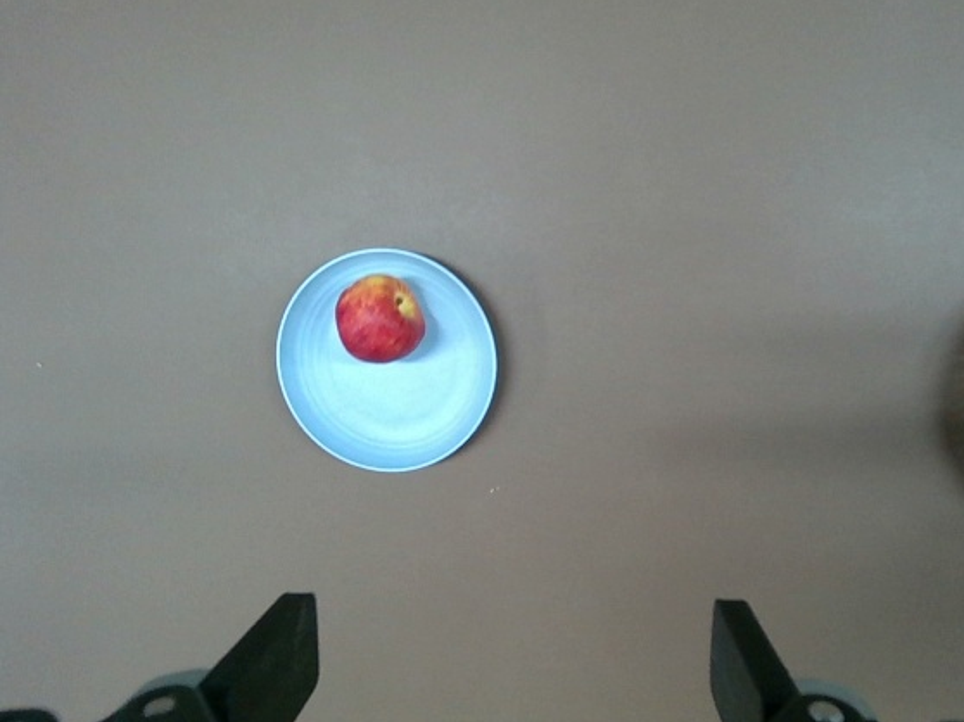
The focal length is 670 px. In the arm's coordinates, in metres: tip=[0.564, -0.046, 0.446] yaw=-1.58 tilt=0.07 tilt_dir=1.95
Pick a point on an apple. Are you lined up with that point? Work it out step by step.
Apple: at (377, 315)
Spot straight below the gripper: (580, 394)
Gap right in the picture ≈ -0.148 m
Gap up in the picture ≈ 0.077 m
Picture right, in the arm's axes = (cos(yaw), sin(yaw)) = (cos(-1.58), sin(-1.58)) = (-0.009, -1.000)
Picture up, in the arm's axes = (-sin(yaw), cos(yaw)) = (1.000, -0.009)
Move = gap right × picture right + gap up × picture up = -0.148 × (-0.009, -1.000) + 0.077 × (1.000, -0.009) = (0.078, 0.147) m
Target = tip + move = (0.564, -0.046) + (0.078, 0.147) = (0.642, 0.101) m
Length of the move = √(0.078² + 0.147²) = 0.166 m
Lined up (within 0.02 m)? 0.166 ≥ 0.02, so no
